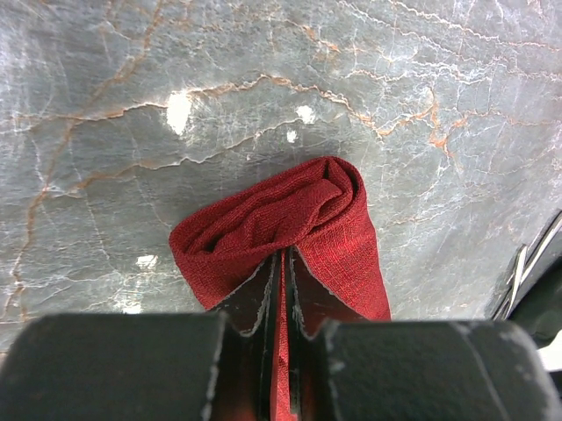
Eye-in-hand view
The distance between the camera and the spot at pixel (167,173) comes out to 12.0 cm.
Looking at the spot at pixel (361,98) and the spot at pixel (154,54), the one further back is the spot at pixel (361,98).
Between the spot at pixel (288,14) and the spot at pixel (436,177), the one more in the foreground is the spot at pixel (288,14).
